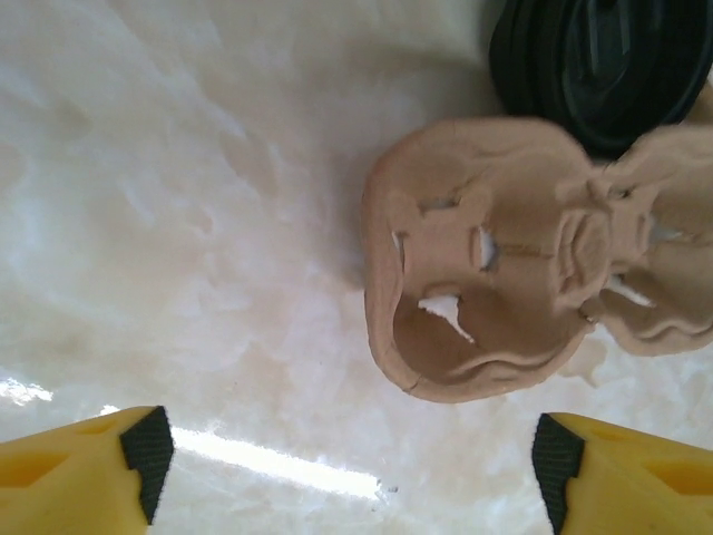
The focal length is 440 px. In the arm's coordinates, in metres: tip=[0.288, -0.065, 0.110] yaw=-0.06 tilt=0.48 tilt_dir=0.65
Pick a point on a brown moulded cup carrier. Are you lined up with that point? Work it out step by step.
Brown moulded cup carrier: at (501, 279)
Spot straight below the gripper: (267, 319)
Gap right in the picture ≈ 0.111 m
Gap up in the picture ≈ 0.013 m
Picture right, in the arm's axes = (cos(yaw), sin(yaw)) = (cos(-0.06), sin(-0.06)) = (0.998, -0.060)
Picture up, in the arm's axes = (-sin(yaw), cos(yaw)) = (0.060, 0.998)
Move = gap right × picture right + gap up × picture up = 0.111 × (0.998, -0.060) + 0.013 × (0.060, 0.998) = (0.112, 0.006) m
Goal = tip + move = (0.288, -0.065) + (0.112, 0.006) = (0.400, -0.059) m
Length of the move = √(0.112² + 0.006²) = 0.112 m
Lined up (within 0.02 m)? 0.112 ≥ 0.02, so no
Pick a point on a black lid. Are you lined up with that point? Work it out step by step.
Black lid: at (607, 67)
Spot straight below the gripper: (267, 319)
Gap right in the picture ≈ 0.145 m
Gap up in the picture ≈ 0.108 m
Picture right, in the arm's axes = (cos(yaw), sin(yaw)) = (cos(-0.06), sin(-0.06)) = (0.998, -0.060)
Picture up, in the arm's axes = (-sin(yaw), cos(yaw)) = (0.060, 0.998)
Move = gap right × picture right + gap up × picture up = 0.145 × (0.998, -0.060) + 0.108 × (0.060, 0.998) = (0.151, 0.099) m
Goal = tip + move = (0.288, -0.065) + (0.151, 0.099) = (0.439, 0.034) m
Length of the move = √(0.151² + 0.099²) = 0.181 m
Lined up (within 0.02 m)? 0.181 ≥ 0.02, so no
